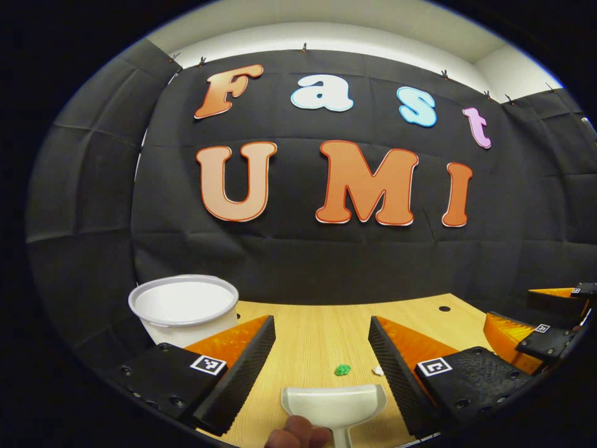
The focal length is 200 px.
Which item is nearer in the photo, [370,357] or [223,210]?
[370,357]

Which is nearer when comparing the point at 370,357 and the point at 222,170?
the point at 370,357

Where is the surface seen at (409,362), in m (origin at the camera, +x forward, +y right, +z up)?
(0.063, 0.051, -0.077)

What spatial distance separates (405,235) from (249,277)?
548 millimetres

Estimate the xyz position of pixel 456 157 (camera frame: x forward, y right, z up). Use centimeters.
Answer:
(56.1, 61.5, 30.8)

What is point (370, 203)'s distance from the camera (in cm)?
57.6

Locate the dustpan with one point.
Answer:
(334, 404)

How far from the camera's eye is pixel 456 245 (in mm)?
613

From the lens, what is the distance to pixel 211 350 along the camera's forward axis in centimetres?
8.2

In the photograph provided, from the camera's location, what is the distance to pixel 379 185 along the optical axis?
22.34 inches

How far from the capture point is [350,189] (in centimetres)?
56.9

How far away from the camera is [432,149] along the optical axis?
557mm

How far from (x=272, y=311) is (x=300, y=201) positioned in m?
0.420

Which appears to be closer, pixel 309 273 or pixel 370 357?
pixel 370 357

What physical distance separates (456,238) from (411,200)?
0.974 feet

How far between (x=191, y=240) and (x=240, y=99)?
1.974 ft

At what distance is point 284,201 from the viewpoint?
589 millimetres

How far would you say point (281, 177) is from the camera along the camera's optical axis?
581 mm
